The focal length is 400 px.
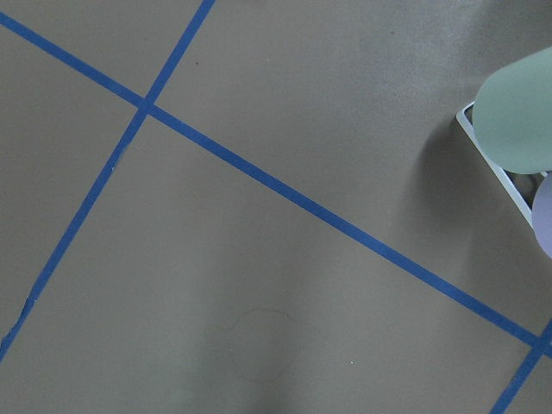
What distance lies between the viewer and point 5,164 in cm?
36.6

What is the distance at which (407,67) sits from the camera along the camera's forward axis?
13.22 inches

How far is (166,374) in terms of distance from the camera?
0.351 metres

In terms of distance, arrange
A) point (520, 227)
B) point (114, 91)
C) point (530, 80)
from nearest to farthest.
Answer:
point (530, 80) → point (520, 227) → point (114, 91)

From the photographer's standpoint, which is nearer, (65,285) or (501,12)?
(501,12)

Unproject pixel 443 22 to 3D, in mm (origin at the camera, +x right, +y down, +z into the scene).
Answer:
(141, -154, 334)

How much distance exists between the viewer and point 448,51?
13.11 inches

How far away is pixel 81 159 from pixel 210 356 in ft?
0.692

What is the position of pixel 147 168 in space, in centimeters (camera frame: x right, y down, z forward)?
(-11.4, -3.3, 35.5)

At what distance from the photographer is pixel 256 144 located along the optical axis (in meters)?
0.346

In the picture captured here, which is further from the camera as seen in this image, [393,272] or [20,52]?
[20,52]

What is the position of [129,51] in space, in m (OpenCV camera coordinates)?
(-0.132, -0.139, 0.357)

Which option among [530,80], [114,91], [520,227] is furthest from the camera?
[114,91]

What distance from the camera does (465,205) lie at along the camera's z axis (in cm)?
33.0

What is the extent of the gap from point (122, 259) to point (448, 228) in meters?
0.283

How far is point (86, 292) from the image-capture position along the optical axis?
35.8 centimetres

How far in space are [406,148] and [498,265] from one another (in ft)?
0.400

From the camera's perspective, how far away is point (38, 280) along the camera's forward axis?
362 mm

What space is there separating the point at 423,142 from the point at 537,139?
10.7cm

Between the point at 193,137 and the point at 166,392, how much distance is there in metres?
0.227

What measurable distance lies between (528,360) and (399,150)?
7.95 inches

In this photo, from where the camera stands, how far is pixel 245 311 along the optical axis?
0.346 metres
